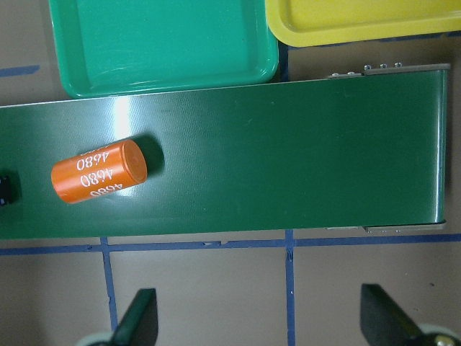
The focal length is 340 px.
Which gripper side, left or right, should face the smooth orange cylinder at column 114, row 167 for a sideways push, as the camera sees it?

Left

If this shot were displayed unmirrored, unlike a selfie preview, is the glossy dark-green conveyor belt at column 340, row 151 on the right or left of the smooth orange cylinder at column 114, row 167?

Right

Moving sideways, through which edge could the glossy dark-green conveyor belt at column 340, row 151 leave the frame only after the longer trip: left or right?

Left

